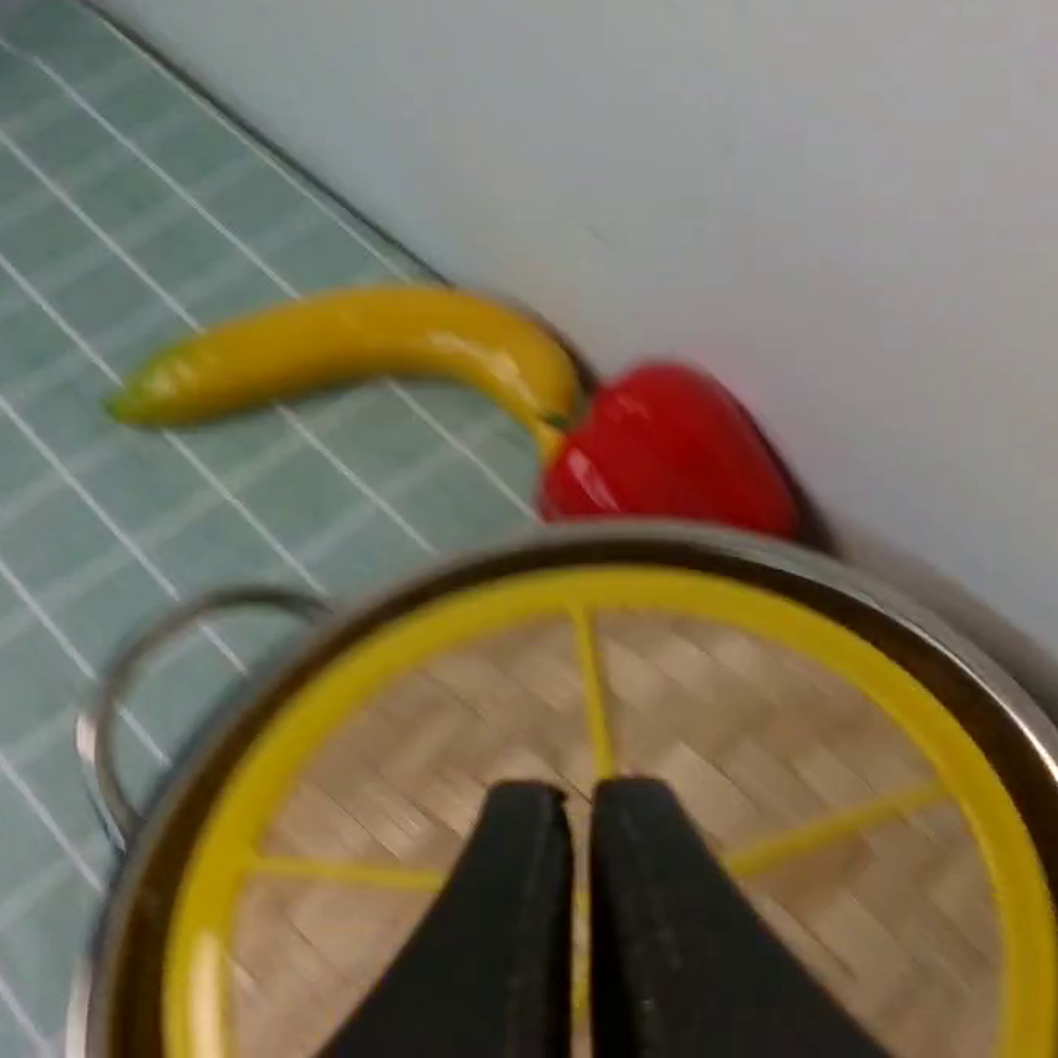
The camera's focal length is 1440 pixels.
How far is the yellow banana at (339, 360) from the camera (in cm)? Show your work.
Actual span: about 16.0 cm
Opposite edges: (168, 347), (576, 378)
Span in the image = sqrt((576 - 168)^2 + (378 - 347)^2) = 409 px
Depth = focal length * actual span / span in the image = 1440 * 16.0 / 409 = 56.3 cm
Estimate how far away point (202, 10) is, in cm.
61.2
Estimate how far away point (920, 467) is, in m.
0.420
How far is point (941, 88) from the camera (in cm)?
31.1
